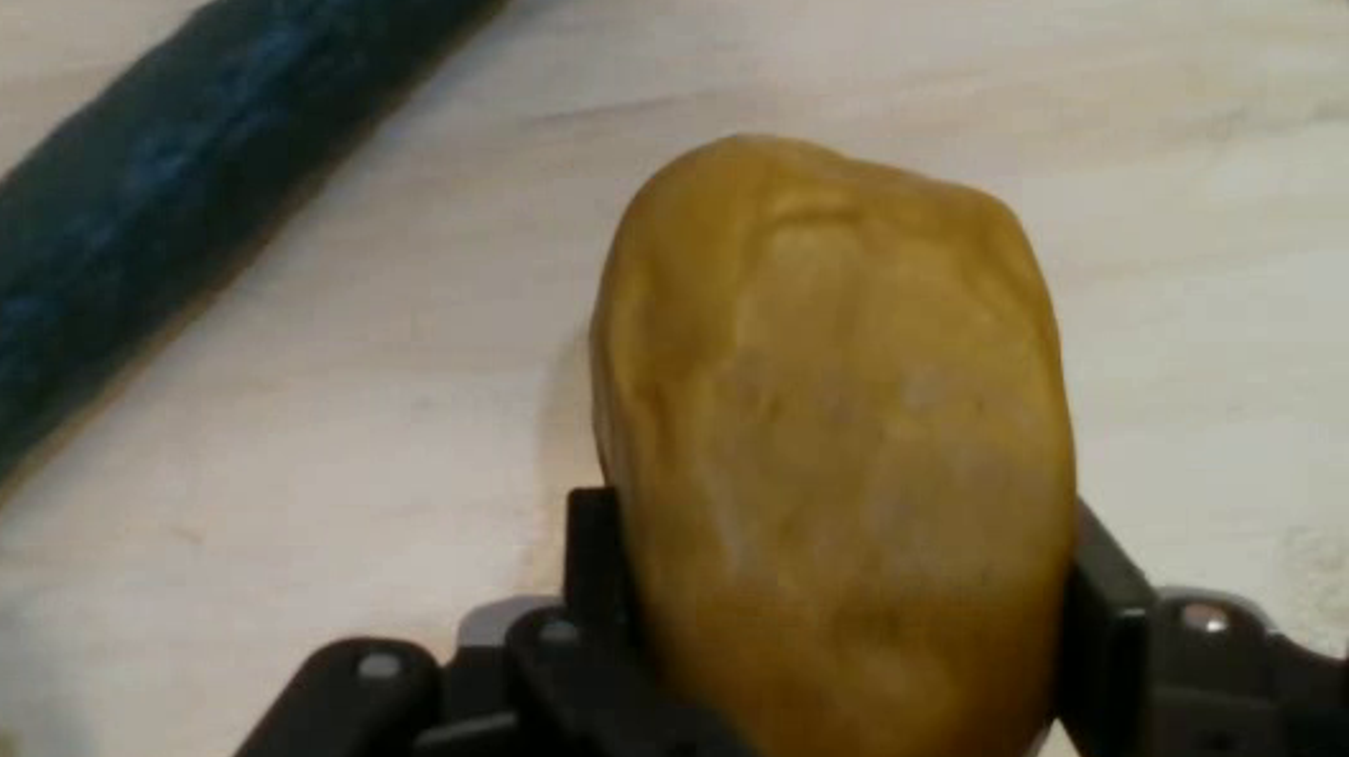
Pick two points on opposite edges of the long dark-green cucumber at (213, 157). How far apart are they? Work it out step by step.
True span ≈ 3.5 cm
Edges: (130, 69), (270, 217)
Apparent span = sqrt((270 - 130)^2 + (217 - 69)^2) = 204 px
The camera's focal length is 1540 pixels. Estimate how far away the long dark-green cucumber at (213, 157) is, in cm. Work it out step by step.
Distance = focal length * true span / apparent span = 1540 * 3.5 / 204 = 26.4 cm
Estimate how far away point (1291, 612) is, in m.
0.27
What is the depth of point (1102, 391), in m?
0.28
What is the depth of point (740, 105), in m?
0.29
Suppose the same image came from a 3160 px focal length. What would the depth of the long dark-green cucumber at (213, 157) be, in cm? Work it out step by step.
Distance = focal length * true span / apparent span = 3160 * 3.5 / 204 = 54.2 cm
